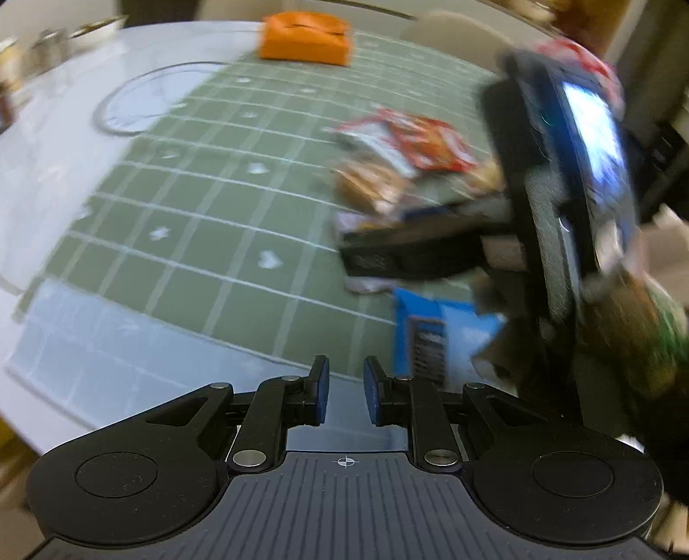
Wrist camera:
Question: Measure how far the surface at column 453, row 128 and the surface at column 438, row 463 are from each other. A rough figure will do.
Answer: 46 cm

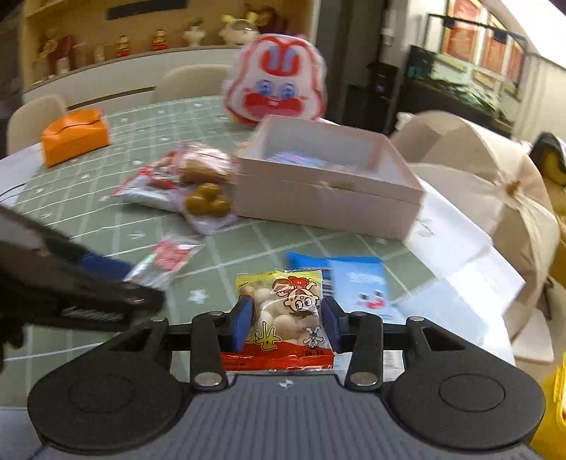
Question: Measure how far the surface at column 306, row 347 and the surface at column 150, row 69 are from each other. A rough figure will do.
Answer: 144 cm

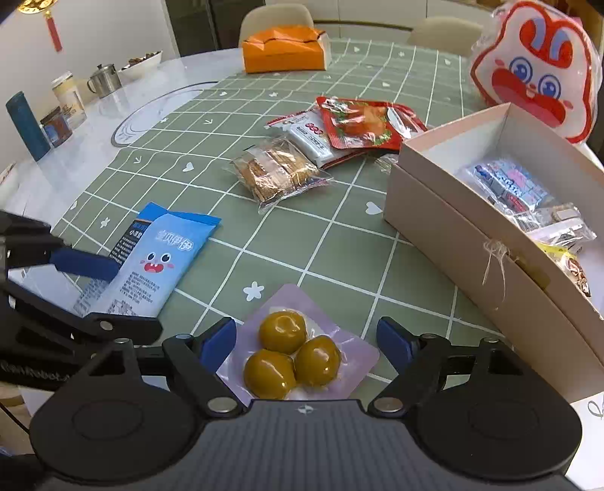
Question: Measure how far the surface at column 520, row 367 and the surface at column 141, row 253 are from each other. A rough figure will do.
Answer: 24 cm

